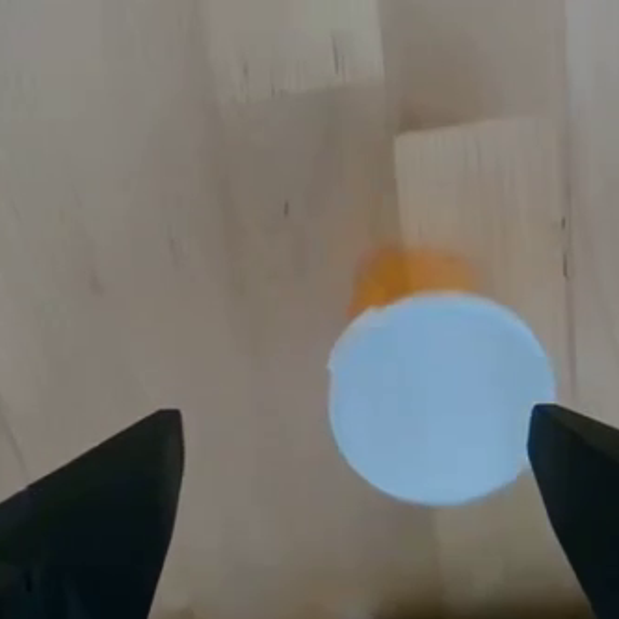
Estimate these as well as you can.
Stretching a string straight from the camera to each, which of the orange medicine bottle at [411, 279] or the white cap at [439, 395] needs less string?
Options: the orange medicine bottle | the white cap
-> the white cap
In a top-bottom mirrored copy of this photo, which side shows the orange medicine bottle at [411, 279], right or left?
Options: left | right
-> right
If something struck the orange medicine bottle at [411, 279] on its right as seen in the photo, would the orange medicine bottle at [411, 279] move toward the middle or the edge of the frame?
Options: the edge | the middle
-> the middle
